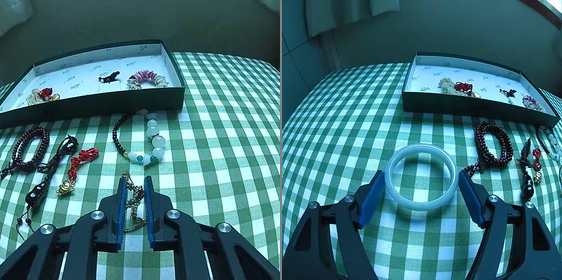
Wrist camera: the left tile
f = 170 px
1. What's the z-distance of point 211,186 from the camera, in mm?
142
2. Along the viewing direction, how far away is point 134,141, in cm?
18.6
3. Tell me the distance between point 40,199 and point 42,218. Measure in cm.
2.0
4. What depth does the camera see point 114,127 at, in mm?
196
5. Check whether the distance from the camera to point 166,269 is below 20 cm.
yes
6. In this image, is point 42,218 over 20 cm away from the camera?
no
